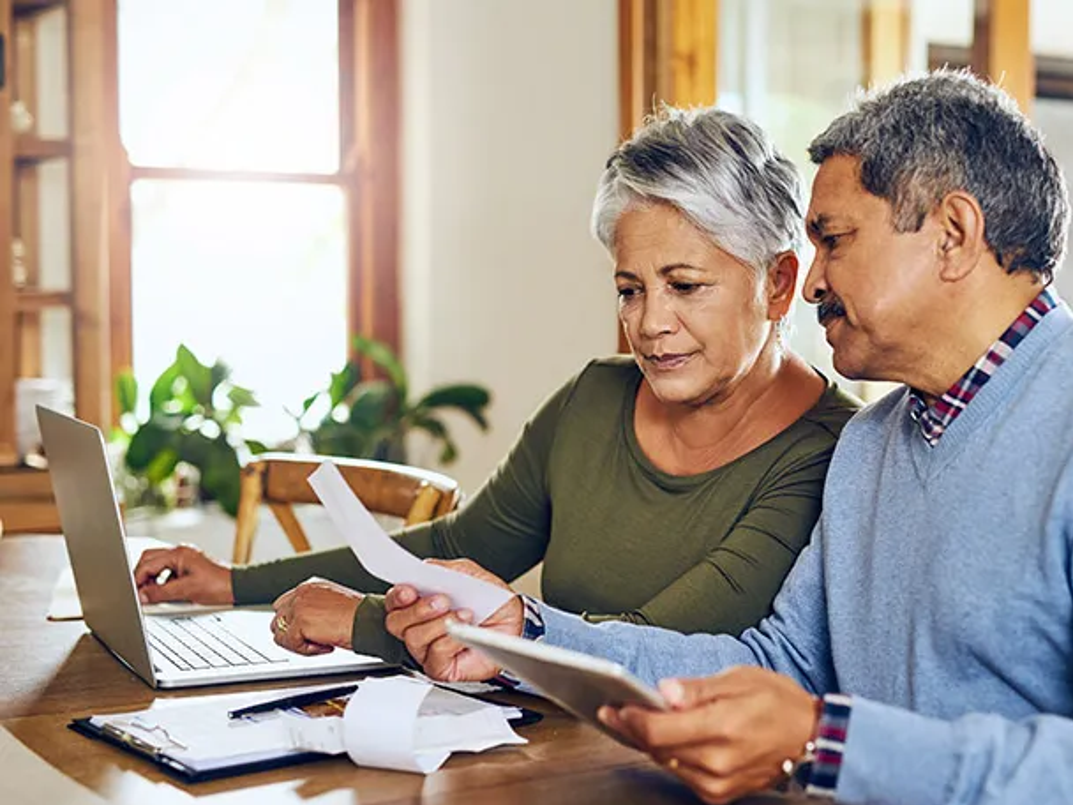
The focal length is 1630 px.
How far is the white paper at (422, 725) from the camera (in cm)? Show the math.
Edges: (340, 718), (526, 740)
True size ~ 16.0 cm
Size in pixels = sqrt((526 - 340)**2 + (740 - 718)**2) = 187 px
Depth = focal length * true size / size in pixels = 1630 * 16.0 / 187 = 139.5 cm
